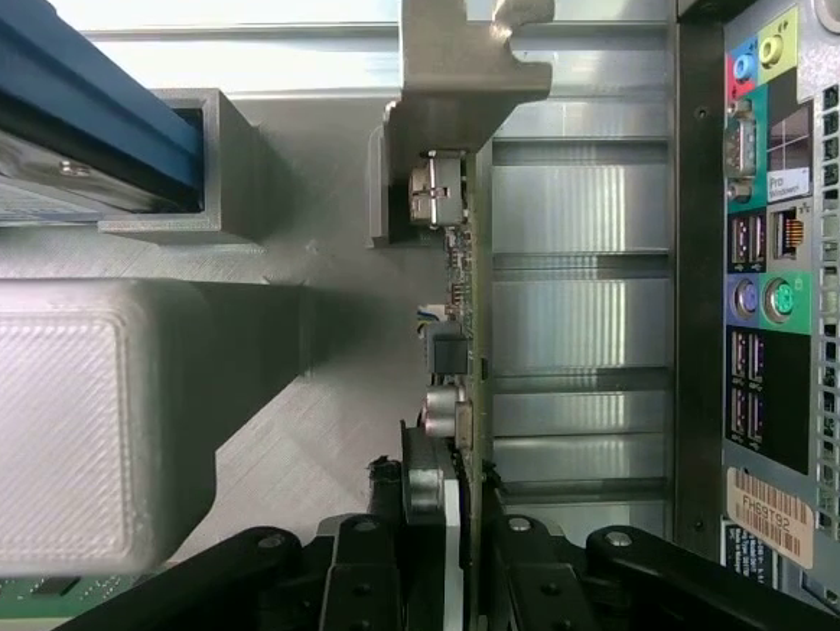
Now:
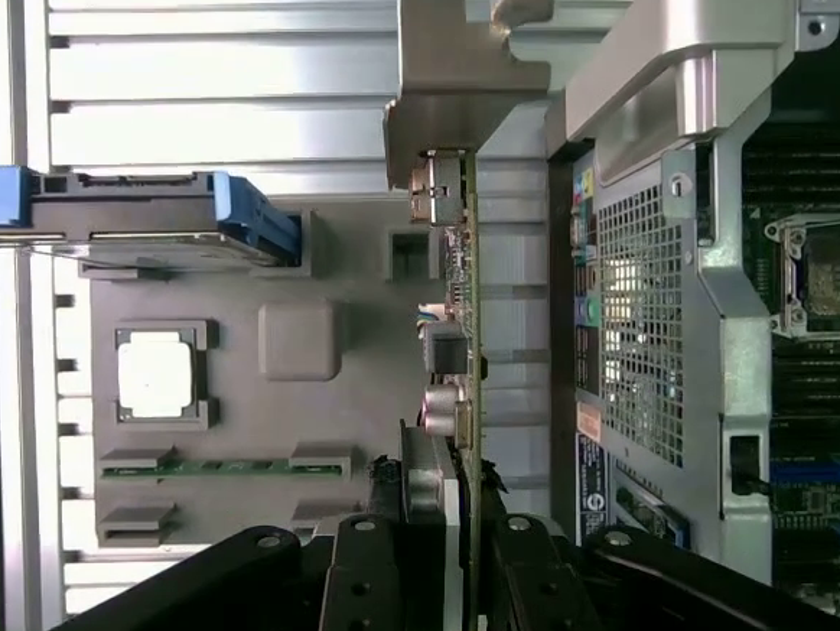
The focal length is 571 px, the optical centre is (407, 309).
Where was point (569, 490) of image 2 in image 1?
hidden
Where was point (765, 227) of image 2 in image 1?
out of view
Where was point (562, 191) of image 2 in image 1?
[702, 80]
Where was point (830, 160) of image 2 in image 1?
out of view
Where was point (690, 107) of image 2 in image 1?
out of view
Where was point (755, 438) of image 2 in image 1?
out of view
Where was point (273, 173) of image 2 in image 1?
[173, 53]
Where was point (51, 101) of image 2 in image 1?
out of view
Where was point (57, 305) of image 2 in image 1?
out of view
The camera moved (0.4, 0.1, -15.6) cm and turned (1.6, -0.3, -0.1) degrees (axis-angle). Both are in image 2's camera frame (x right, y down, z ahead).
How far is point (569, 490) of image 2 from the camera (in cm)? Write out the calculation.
In image 1: hidden, so can't triangulate
Estimated depth: about 33.9 cm
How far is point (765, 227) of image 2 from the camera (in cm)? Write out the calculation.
In image 1: out of view, so can't triangulate
Estimated depth: about 33.5 cm
